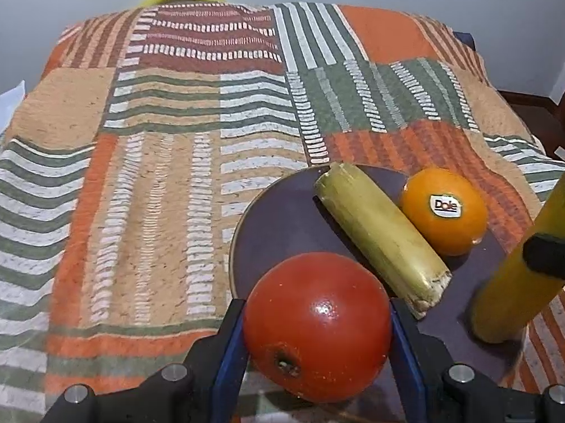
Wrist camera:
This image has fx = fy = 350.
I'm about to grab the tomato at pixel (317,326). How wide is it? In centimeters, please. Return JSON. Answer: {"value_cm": 4.6}
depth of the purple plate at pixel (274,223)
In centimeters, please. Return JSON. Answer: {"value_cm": 21.5}
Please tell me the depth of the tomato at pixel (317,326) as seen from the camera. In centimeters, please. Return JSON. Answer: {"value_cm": 8.9}
